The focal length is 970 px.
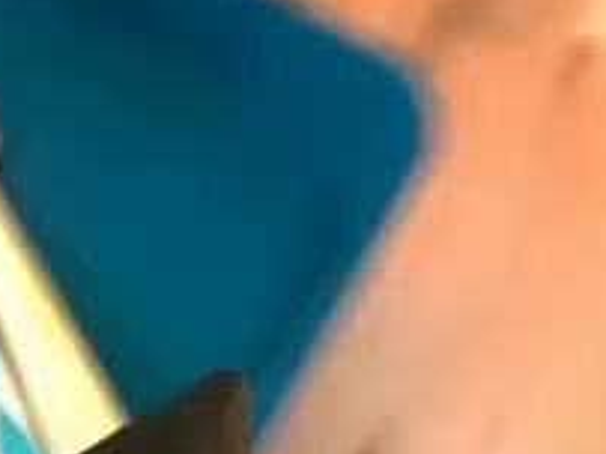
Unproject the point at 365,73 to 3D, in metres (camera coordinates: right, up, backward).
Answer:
(0.016, 0.039, -0.246)

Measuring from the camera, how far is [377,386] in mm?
268

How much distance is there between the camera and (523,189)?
0.933 ft

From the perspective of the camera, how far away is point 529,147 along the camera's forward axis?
28.8cm

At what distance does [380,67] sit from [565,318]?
94mm

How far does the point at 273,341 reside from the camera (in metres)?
0.269

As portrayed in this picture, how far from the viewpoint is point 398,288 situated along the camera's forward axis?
0.275 metres

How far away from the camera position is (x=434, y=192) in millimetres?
282

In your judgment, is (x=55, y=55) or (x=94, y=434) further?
(x=55, y=55)

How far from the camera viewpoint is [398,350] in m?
0.271

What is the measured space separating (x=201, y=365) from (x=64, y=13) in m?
0.109

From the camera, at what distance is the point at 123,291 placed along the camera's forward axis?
0.270 m

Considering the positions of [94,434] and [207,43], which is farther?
[207,43]

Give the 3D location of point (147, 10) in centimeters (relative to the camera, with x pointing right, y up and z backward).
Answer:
(-4.3, 6.1, -27.9)

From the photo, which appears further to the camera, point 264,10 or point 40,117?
point 40,117

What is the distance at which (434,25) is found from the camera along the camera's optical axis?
295 millimetres

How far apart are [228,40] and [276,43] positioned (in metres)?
0.017

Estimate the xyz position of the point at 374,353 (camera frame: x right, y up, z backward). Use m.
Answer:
(0.021, -0.036, -0.270)

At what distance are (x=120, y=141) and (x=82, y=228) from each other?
2.7 centimetres

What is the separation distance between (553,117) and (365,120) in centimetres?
6.7

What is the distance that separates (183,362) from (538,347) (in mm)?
100
